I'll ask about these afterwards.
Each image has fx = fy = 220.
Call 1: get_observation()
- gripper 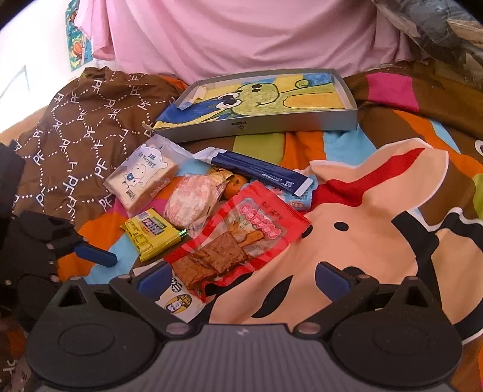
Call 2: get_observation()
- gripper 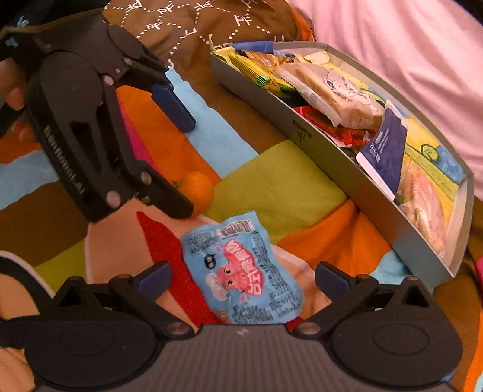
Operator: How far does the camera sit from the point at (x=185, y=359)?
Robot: That's 4.3 centimetres.
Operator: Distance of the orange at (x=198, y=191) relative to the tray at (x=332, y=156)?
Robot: It comes to 10.6 centimetres.
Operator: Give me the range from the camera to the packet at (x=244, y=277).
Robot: Around 14.0 centimetres.
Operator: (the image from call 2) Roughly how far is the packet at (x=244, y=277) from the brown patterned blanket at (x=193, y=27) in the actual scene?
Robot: My estimate is 33.3 centimetres.
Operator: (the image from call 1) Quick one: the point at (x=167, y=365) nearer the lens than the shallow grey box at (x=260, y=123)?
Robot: Yes
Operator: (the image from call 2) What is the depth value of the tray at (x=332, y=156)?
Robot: Somewhere near 16.3 centimetres.
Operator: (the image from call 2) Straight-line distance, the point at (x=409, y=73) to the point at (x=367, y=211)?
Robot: That's roughly 30.4 centimetres.
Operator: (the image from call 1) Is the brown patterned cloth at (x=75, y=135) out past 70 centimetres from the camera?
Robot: No
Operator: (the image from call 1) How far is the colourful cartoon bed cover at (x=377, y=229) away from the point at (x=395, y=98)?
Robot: Around 24.0 centimetres.
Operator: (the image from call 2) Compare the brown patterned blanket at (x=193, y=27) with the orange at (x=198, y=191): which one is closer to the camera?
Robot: The orange is closest.
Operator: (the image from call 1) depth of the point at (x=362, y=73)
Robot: The point at (x=362, y=73) sits about 34.1 centimetres away.
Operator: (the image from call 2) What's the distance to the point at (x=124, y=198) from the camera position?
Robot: Roughly 8.8 centimetres from the viewpoint.
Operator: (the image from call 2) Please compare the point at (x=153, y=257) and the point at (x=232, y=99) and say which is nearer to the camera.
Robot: The point at (x=153, y=257).
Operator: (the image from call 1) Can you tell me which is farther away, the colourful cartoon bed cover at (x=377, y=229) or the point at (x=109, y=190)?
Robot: Probably the point at (x=109, y=190).
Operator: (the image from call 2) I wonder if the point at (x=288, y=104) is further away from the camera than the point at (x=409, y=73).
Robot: No
